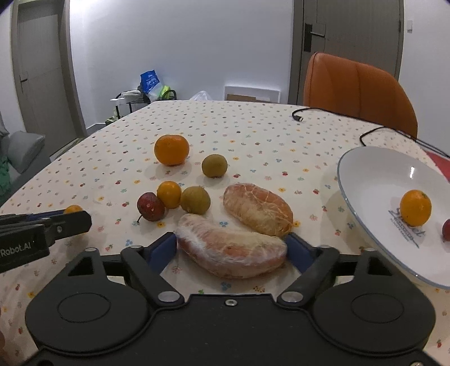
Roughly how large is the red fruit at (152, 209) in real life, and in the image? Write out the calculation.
True size ≈ 2.7 cm
Edge pixels: (140, 196), (161, 218)
Size in the image = sqrt((161 - 140)^2 + (218 - 196)^2) = 30 px
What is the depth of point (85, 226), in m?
0.13
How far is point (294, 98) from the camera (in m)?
1.52
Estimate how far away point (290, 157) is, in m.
0.27
